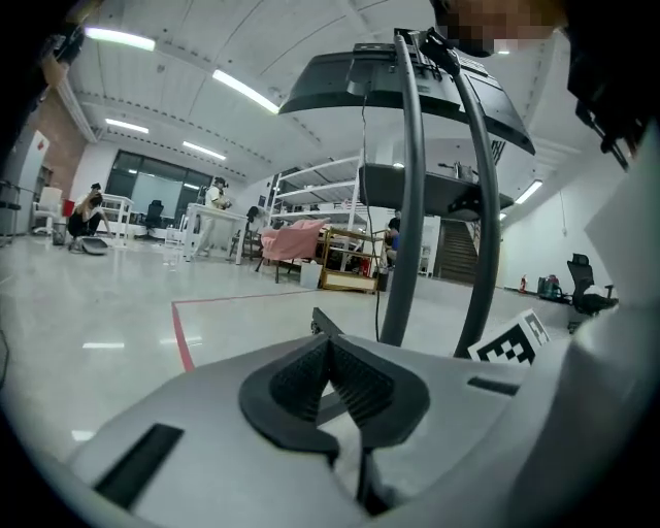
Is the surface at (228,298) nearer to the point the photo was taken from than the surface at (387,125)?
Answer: Yes
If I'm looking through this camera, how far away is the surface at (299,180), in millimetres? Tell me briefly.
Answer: Depth: 2828 millimeters.
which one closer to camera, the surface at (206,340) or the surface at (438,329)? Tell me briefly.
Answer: The surface at (206,340), it seems.
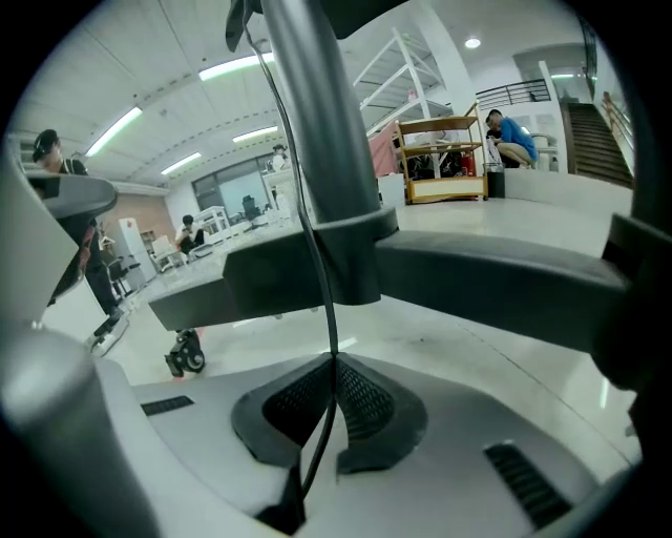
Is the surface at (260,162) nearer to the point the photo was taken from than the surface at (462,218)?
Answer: No
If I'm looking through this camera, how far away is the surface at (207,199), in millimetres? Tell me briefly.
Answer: Depth: 4114 millimeters.
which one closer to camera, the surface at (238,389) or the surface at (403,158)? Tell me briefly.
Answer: The surface at (238,389), it seems.
